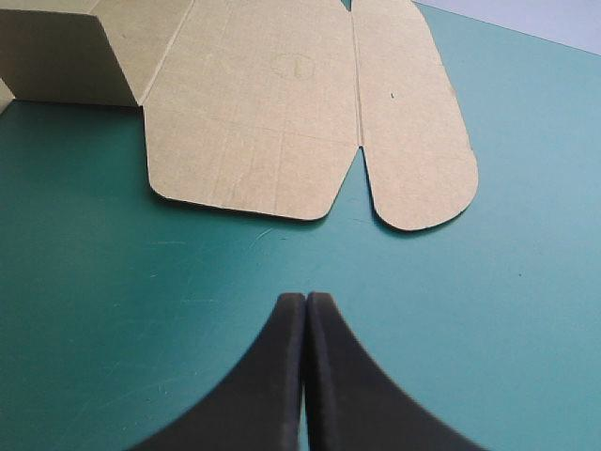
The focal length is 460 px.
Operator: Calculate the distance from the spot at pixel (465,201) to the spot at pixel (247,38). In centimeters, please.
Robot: roughly 28.3 cm
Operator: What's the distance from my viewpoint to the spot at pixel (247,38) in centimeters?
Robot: Around 48.9 cm.
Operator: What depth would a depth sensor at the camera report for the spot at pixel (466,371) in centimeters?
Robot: Around 25.8 cm.
